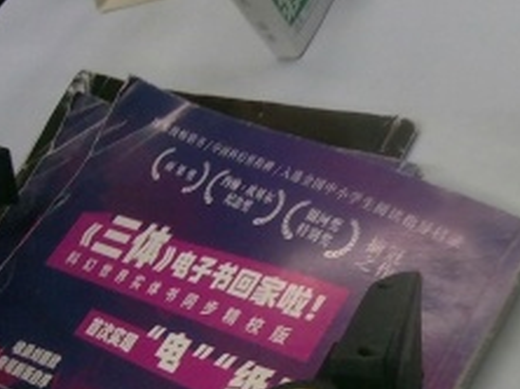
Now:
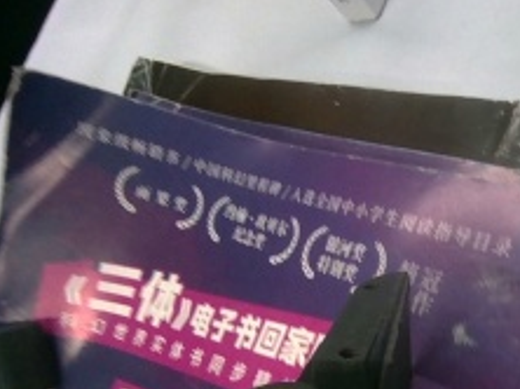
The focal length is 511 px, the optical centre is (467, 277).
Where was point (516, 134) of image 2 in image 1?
[394, 137]
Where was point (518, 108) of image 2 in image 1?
[397, 121]
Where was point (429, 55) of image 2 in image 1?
[338, 84]
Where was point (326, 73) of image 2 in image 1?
[254, 94]
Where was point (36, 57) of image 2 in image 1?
out of view
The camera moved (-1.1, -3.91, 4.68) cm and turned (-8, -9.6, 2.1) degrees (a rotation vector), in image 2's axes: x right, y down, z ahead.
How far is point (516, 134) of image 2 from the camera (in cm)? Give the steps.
Match in image 1: (394, 137)
Lens distortion: small
Without the rotation = (394, 137) rotated by (8, 9.6, -2.1) degrees = (472, 60)
Disparity in y = 60 - 134 = -74 px
Pixels from centre = 60 - 277 = -217 px
Depth = (focal length × move down - pixels from centre × move ahead) / disparity = (511 × (-3.91) - (-217) × 4.68) / (-74) = (-1998.01 - (-1015.56)) / (-74) = -982.45 / (-74) = 13.3 cm
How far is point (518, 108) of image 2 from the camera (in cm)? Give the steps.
Match in image 1: (397, 121)
Lens distortion: small
Without the rotation = (397, 121) rotated by (8, 9.6, -2.1) degrees = (474, 42)
Disparity in y = 42 - 108 = -66 px
Pixels from centre = 42 - 277 = -235 px
Depth = (focal length × move down - pixels from centre × move ahead) / disparity = (511 × (-3.91) - (-235) × 4.68) / (-66) = (-1998.01 - (-1099.8)) / (-66) = -898.21 / (-66) = 13.6 cm
